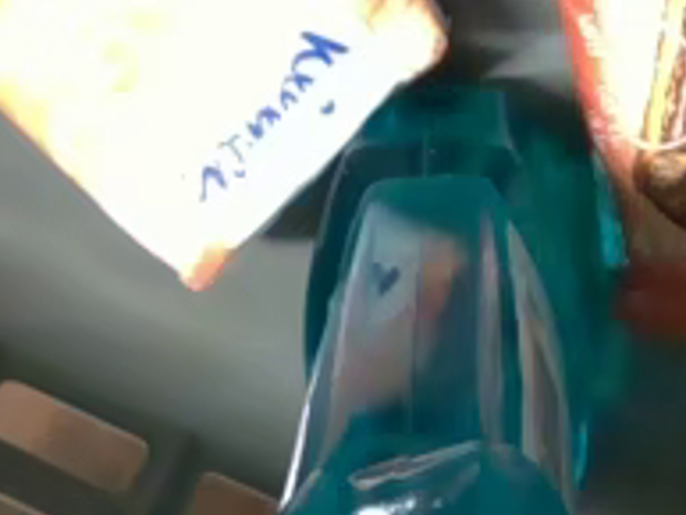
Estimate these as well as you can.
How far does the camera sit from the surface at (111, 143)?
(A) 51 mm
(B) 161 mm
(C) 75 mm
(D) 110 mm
(B)
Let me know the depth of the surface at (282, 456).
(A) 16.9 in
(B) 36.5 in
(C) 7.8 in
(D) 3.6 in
(C)
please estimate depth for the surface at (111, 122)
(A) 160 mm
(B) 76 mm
(A)
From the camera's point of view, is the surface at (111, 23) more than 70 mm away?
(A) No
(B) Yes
(B)
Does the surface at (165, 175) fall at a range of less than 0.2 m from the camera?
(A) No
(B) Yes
(B)
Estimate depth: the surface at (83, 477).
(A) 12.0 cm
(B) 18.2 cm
(B)
